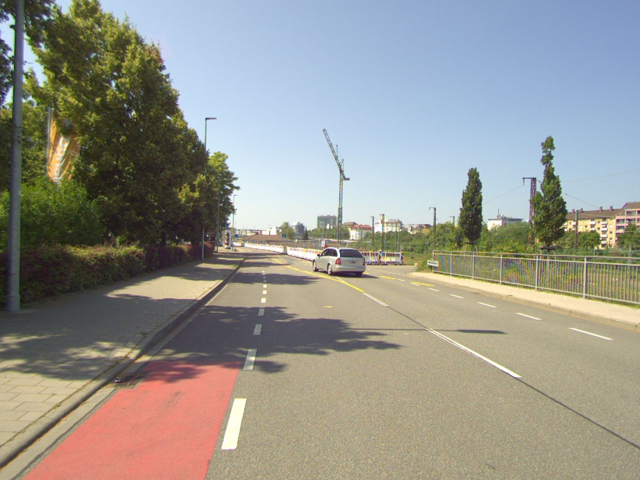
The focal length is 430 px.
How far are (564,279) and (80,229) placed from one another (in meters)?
16.2

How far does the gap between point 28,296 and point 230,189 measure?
54402 mm

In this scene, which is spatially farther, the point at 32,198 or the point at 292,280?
the point at 292,280

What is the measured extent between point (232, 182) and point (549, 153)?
1912 inches

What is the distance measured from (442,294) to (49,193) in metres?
12.8

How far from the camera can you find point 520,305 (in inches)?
480

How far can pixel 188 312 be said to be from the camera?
8871mm

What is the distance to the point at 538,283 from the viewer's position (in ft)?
54.2

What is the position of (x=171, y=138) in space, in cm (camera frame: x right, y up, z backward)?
(-639, 417, -1806)

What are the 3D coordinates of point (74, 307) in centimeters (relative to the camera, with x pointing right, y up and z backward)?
(-460, -122, -782)

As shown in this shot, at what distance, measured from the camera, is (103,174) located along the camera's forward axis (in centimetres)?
1868

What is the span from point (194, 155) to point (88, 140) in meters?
15.2

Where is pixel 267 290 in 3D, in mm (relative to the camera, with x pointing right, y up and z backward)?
(-1644, -1512, -13339)

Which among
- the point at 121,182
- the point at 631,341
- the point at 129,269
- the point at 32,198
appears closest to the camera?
the point at 631,341

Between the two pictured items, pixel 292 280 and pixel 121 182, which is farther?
pixel 121 182

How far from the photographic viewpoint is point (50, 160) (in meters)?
15.7

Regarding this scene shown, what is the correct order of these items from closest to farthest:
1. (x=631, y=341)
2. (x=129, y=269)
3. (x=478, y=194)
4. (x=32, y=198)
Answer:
(x=631, y=341), (x=32, y=198), (x=129, y=269), (x=478, y=194)

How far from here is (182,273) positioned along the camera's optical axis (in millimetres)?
15990

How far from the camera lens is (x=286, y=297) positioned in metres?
11.5

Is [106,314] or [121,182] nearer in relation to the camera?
[106,314]

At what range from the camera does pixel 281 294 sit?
40.6 feet

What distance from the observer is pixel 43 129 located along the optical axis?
55.4 feet

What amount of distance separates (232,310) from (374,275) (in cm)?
1228
